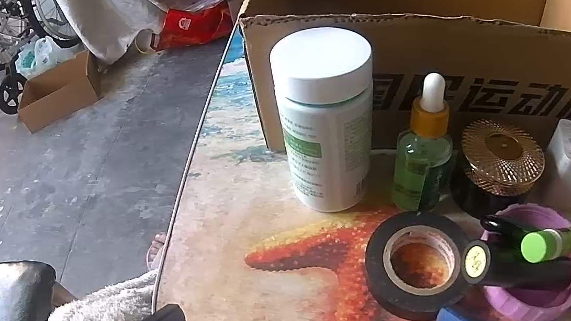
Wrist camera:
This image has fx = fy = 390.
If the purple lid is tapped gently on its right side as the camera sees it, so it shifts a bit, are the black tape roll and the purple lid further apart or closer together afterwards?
Closer together.

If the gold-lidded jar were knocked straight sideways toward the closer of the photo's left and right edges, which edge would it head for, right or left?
Right.

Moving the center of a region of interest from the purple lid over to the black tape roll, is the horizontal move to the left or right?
Left.

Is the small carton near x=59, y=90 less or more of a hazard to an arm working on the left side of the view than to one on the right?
More.

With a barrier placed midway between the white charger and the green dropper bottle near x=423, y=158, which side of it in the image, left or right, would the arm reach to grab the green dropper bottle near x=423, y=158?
Left.

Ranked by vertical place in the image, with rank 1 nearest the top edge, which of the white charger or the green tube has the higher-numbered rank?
The green tube.

